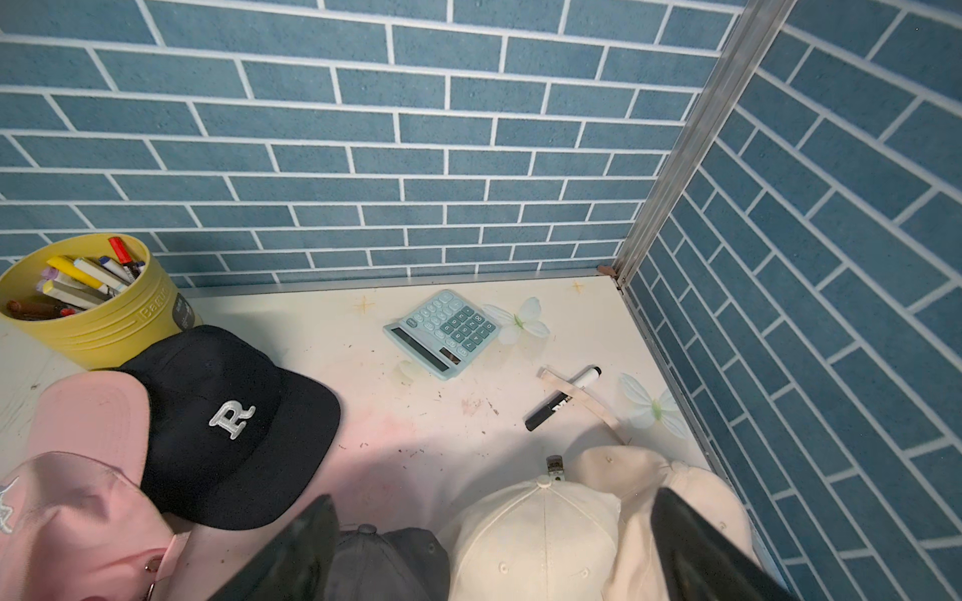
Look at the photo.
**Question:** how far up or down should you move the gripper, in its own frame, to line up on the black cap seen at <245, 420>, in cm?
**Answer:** The TCP, moving up or down in gripper coordinates to center on the black cap seen at <245, 420>, needs to go 17.6 cm down.

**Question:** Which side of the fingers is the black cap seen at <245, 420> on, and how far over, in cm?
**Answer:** For the black cap seen at <245, 420>: 26.6 cm to the left.

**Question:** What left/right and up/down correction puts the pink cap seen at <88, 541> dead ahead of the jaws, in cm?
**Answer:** Roughly 32.0 cm to the left and 18.6 cm down.

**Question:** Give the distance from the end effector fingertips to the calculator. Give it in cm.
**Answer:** Distance is 43.0 cm.

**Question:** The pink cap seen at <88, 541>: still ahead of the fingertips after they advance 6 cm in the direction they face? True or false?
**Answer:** true

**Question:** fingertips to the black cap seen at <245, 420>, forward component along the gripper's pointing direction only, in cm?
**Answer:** 21.6 cm ahead.

